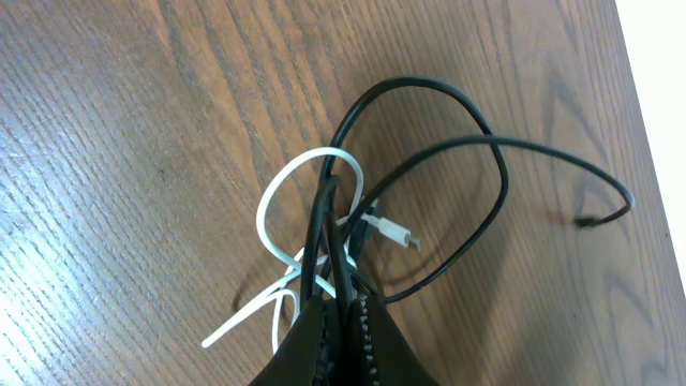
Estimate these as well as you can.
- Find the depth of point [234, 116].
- 190 millimetres
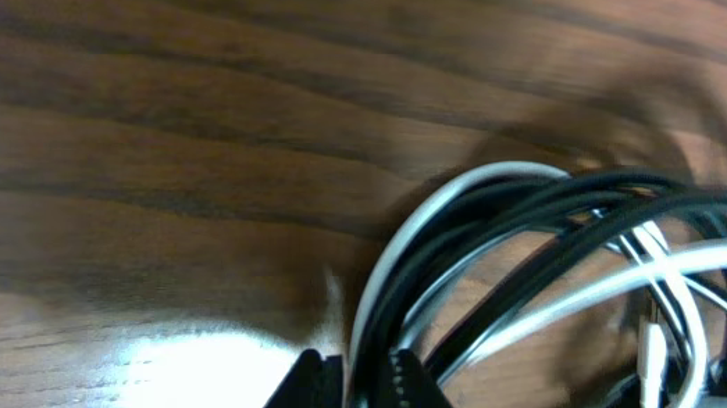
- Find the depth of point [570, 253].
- 93 millimetres
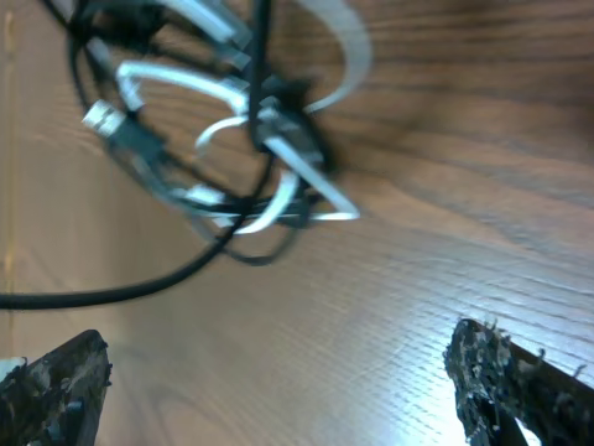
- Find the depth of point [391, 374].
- 199 millimetres
